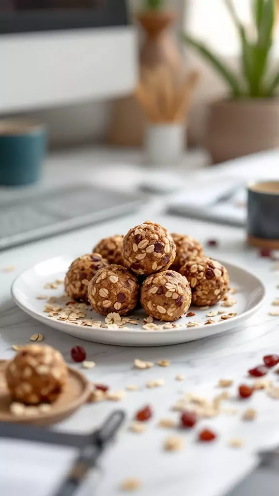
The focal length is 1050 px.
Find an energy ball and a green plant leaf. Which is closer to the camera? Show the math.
Energy ball: at (36, 374), depth ~ 72.2 cm
Green plant leaf: at (215, 64), depth ~ 163.2 cm
Compare the depths: 72.2 < 163.2
Answer: energy ball
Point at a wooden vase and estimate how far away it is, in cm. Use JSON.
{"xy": [148, 60], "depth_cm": 176.4}
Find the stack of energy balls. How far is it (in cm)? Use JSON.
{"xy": [147, 274], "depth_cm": 86.5}
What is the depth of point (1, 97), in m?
1.282
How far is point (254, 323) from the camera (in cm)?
88.5
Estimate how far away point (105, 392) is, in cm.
75.9
